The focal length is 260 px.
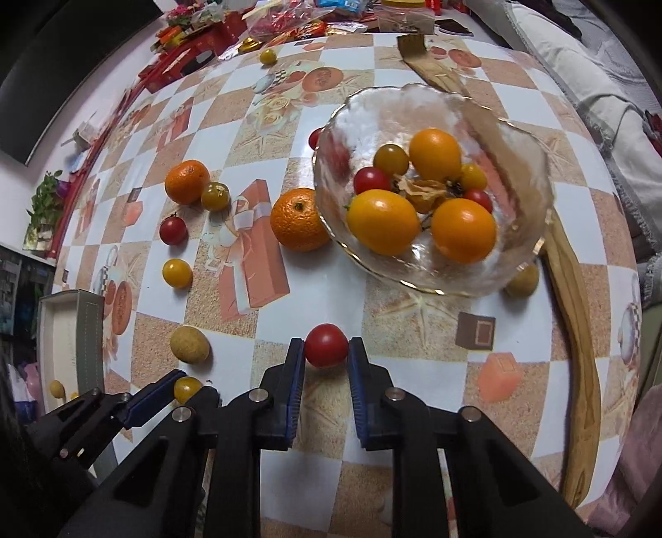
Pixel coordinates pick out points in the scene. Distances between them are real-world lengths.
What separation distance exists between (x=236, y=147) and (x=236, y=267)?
0.381ft

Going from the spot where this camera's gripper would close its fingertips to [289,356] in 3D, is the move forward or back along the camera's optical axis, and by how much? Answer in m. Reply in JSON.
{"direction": "back", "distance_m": 0.025}

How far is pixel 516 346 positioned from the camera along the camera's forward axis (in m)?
0.114

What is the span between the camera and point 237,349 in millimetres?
150

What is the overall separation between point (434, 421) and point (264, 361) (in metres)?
0.105

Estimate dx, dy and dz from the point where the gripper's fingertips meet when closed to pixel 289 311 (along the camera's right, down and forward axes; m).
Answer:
(-0.022, -0.020, 0.019)

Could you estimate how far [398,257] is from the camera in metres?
0.134

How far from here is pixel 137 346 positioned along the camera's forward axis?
6.72 inches

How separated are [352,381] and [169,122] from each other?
0.371 m

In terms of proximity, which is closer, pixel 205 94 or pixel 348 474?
pixel 348 474

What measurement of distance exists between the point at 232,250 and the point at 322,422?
0.125 meters

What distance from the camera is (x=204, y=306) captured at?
163mm

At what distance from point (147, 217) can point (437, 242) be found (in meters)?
0.254

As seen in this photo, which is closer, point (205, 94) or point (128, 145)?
point (205, 94)

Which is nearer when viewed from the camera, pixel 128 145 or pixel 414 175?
pixel 414 175

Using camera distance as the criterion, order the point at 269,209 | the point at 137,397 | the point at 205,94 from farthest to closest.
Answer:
1. the point at 205,94
2. the point at 269,209
3. the point at 137,397

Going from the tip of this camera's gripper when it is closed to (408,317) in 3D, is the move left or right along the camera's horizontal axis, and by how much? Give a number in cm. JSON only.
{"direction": "right", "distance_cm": 4.5}

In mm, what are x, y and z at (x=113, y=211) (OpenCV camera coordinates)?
(-267, -89, 229)

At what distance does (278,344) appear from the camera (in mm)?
145

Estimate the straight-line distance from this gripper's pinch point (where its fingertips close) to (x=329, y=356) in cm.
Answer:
1.4

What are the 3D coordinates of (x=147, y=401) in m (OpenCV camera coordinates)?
(-0.109, 0.074, 0.116)

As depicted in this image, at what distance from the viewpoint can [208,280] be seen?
0.546 feet

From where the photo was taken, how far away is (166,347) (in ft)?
0.537

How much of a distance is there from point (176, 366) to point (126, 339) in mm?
73

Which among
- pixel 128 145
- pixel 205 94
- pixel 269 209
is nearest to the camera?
pixel 269 209

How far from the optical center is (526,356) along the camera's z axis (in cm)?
11.1

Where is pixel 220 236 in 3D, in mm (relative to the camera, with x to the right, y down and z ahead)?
(-76, -33, 173)
